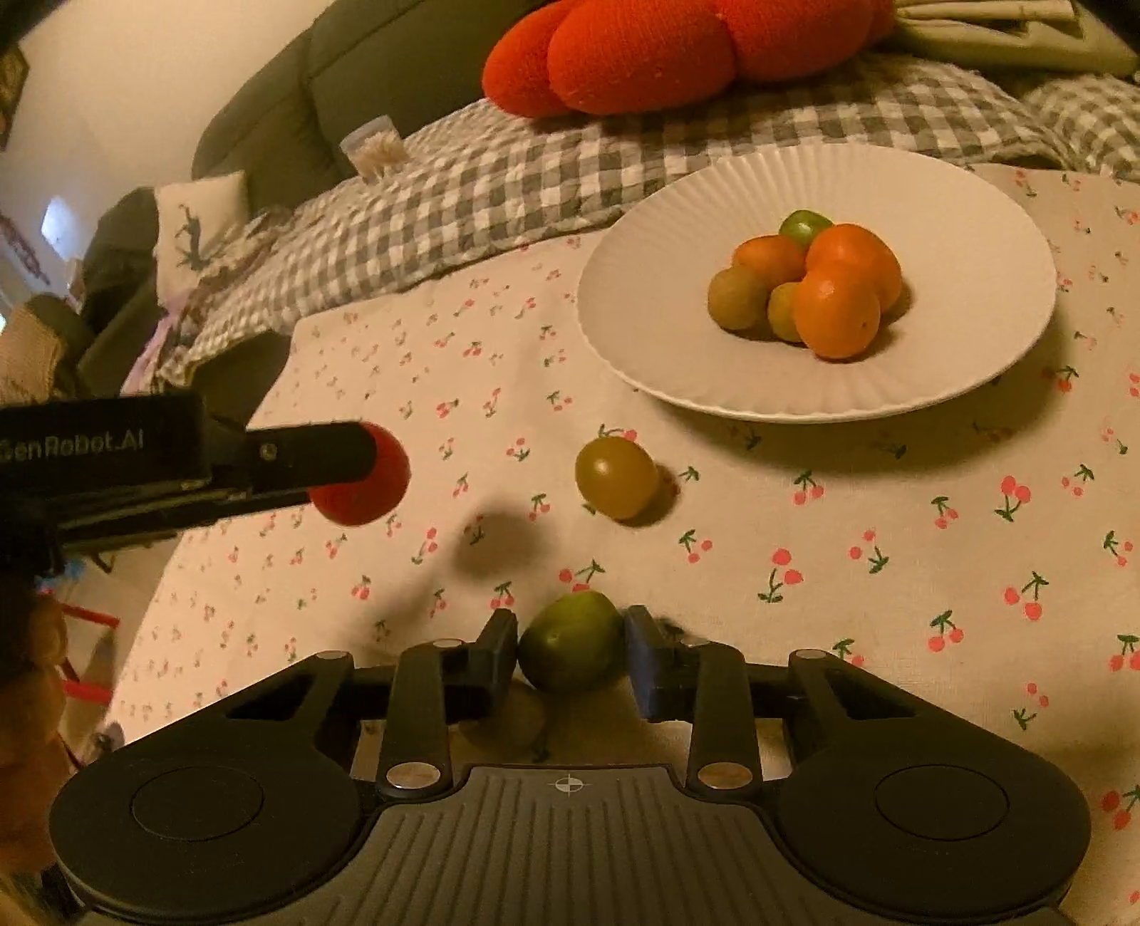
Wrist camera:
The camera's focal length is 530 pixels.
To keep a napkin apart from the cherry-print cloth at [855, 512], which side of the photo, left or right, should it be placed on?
Left

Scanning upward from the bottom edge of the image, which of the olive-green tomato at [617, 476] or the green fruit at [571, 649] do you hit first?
The green fruit

